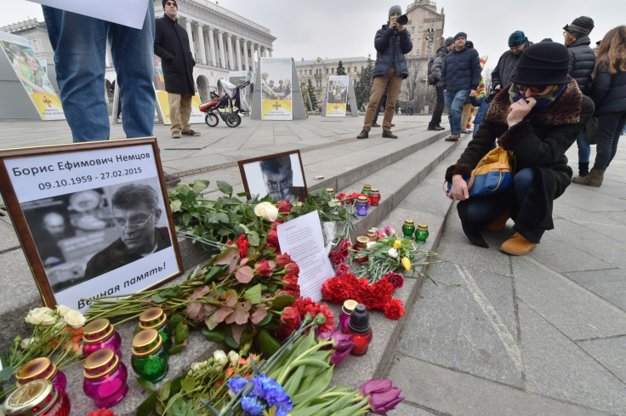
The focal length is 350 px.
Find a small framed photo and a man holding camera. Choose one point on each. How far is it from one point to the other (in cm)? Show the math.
Small framed photo: pixel (275, 176), depth ≈ 172.0 cm
Man holding camera: pixel (389, 69), depth ≈ 389.0 cm
Difference across the image ≈ 174.7 cm
Depth difference = 389.0 - 172.0 = 217.0 cm
Total distance = √(difference across the image² + depth difference²) = √(174.7² + 217.0²) = 278.6 cm
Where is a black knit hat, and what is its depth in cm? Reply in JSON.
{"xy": [543, 65], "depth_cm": 167.8}
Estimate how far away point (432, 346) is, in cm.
137.7
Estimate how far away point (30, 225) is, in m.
1.02
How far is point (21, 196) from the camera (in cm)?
100.9
